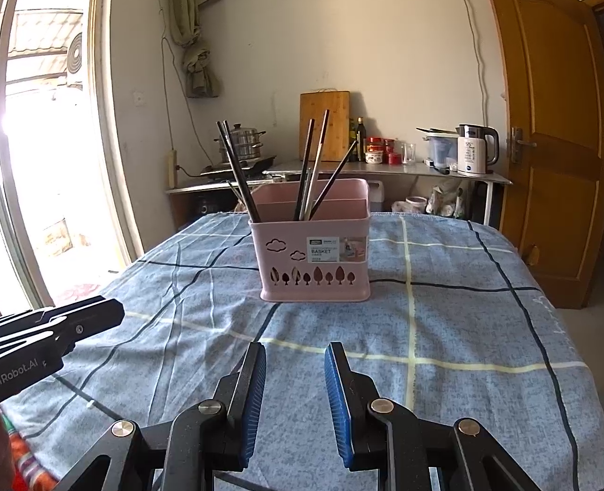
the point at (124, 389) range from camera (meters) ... 0.23
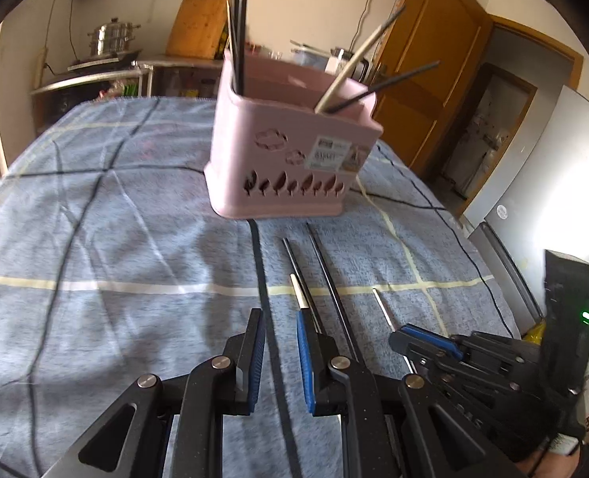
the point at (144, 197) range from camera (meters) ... 0.20
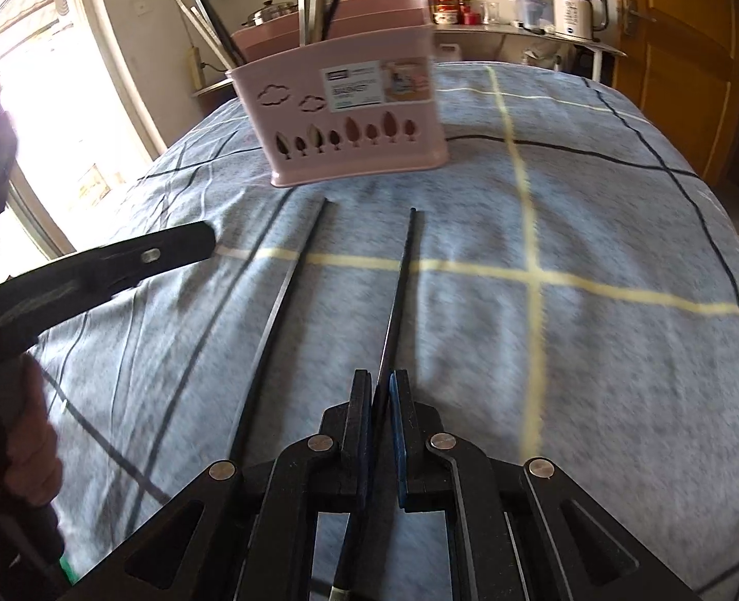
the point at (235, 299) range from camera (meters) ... 0.17
